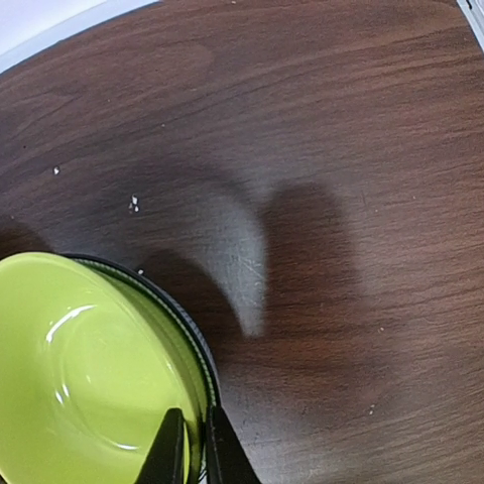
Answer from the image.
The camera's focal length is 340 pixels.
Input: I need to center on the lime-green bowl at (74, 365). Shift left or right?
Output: In the photo, the lime-green bowl at (74, 365) is found to the left of the gripper.
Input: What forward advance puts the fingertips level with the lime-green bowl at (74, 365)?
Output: Looking down the gripper's axis, the fingertips are behind the lime-green bowl at (74, 365) by 0.043m.
